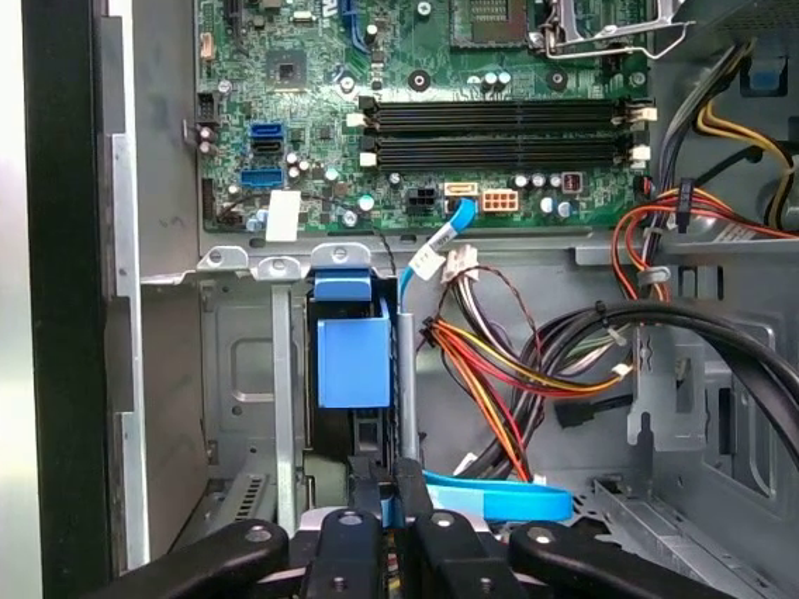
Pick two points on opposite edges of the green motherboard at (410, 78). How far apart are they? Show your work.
Physical size ≈ 24.5 cm
Edges: (197, 78), (646, 78)
Apparent size = 646 − 197 = 449 px
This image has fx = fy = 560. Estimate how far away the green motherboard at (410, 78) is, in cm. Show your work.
Distance from the camera = focal length × physical size / apparent size = 560 × 24.5 / 449 = 30.6 cm
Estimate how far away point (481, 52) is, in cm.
30.3
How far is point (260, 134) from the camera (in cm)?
29.7
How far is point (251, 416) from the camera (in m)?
0.319
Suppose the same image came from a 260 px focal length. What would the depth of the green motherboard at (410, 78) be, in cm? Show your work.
Distance from the camera = focal length × physical size / apparent size = 260 × 24.5 / 449 = 14.2 cm
